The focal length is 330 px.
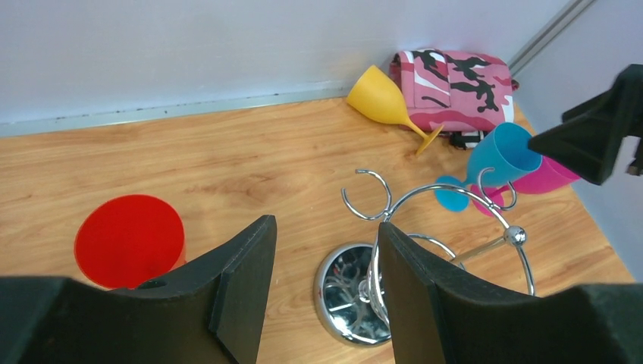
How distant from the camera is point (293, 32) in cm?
50.1

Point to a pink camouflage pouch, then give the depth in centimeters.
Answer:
(455, 83), 63.2 centimeters

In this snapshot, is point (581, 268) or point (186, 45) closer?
point (186, 45)

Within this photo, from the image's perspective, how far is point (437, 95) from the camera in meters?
0.63

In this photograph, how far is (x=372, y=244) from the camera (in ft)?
1.64

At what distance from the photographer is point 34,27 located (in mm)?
361

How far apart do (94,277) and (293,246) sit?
0.861ft

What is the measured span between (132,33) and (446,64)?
533 mm

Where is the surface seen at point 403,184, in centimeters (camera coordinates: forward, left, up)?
(58.8, -13.7, 0.1)

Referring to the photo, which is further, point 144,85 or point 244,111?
point 244,111

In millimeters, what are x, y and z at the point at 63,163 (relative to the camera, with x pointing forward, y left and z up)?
(439, 358, 30)

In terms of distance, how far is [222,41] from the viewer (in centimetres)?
46.7

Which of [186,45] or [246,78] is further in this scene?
[246,78]

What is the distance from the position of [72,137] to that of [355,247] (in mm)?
434

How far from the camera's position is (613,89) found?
249 mm

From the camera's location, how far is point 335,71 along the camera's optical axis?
62.0 centimetres

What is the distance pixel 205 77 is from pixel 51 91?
200mm

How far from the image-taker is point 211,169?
49.6cm
